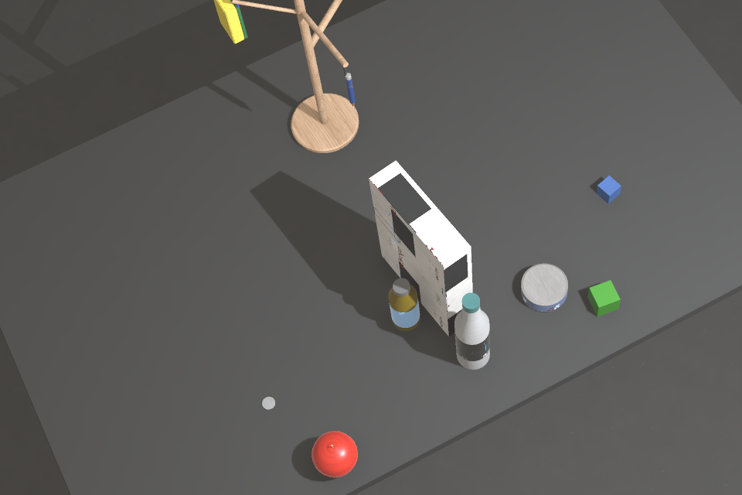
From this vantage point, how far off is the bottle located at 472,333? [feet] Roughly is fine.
Roughly 7 feet.

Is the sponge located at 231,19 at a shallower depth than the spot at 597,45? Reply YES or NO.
YES.

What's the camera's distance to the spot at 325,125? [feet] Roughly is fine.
Roughly 9 feet.

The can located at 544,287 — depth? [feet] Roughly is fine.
Roughly 8 feet.

